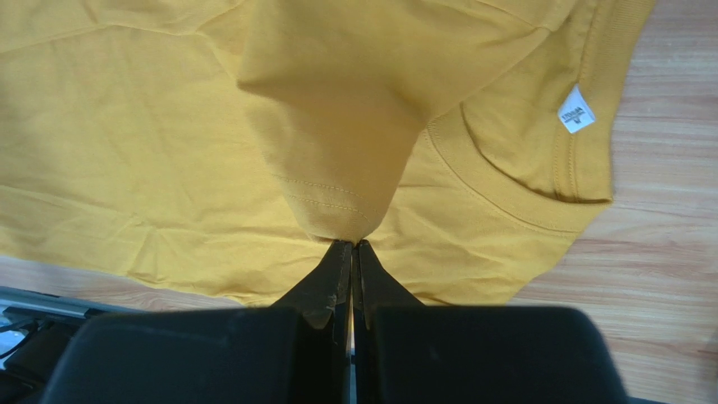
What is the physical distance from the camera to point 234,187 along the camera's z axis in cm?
27.7

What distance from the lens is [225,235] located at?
31.2 centimetres

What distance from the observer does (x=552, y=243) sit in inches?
8.83

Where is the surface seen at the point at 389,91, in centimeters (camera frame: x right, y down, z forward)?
(1.7, -5.5, 18.1)

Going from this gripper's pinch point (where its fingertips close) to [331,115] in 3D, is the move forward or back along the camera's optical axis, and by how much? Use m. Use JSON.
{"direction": "forward", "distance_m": 0.022}

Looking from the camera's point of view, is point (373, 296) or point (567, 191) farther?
point (567, 191)

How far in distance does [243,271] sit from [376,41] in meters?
0.244

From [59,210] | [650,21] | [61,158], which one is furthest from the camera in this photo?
[59,210]

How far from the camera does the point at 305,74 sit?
17.4 cm

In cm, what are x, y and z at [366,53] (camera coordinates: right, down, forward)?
(0.6, -7.1, 17.5)

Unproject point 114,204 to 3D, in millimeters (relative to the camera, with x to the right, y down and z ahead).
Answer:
(-218, 3, 325)

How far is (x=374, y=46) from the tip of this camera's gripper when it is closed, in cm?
9.6

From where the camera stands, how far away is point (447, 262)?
0.268 m

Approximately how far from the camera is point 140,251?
1.174ft

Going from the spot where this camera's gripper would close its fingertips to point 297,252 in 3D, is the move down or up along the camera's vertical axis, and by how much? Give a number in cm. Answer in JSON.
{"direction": "down", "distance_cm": 2.6}

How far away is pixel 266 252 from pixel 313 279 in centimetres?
22.5

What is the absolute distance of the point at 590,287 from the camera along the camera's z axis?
25.1 centimetres

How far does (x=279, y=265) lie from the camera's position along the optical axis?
318mm

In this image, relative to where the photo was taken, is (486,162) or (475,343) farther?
(486,162)

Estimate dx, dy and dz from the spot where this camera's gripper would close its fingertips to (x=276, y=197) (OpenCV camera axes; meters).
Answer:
(-0.058, -0.020, 0.123)

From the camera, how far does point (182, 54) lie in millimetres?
224

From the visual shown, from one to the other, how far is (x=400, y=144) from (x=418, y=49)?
0.152ft

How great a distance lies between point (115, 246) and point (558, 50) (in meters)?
0.409

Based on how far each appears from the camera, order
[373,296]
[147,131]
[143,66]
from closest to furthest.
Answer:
[373,296]
[143,66]
[147,131]

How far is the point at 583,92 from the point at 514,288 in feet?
0.486

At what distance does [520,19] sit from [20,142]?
391 mm
